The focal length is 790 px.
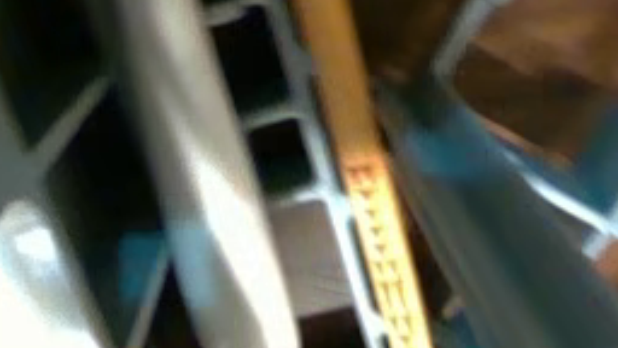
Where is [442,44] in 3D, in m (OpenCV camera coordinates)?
(0.024, -0.023, 0.146)

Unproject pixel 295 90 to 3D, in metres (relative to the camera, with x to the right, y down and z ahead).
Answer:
(-0.003, -0.015, 0.146)

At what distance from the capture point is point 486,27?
0.149m

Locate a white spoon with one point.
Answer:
[184,180]

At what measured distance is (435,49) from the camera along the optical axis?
0.148 meters

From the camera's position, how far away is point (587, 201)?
0.516ft

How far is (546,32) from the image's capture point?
0.151 meters

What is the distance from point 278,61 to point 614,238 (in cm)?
8.1

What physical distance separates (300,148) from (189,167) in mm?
28

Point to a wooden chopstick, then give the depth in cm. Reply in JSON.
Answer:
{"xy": [368, 180], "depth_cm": 14.9}

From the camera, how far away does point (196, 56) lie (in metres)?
0.132

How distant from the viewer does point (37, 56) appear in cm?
14.8

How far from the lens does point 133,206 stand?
0.508 feet

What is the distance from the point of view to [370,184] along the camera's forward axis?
0.489 feet
